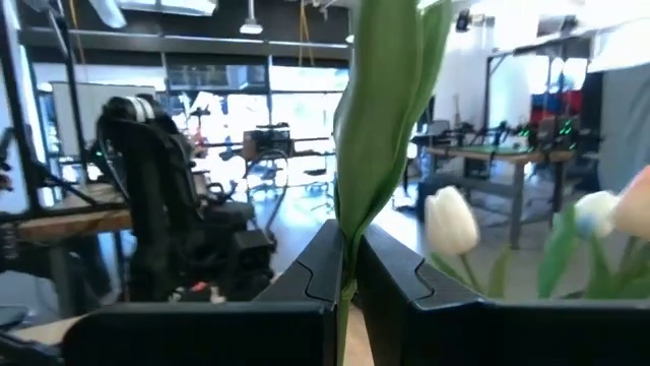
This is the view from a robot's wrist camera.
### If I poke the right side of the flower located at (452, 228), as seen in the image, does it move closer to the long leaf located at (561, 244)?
no

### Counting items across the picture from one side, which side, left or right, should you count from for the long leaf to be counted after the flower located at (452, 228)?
left

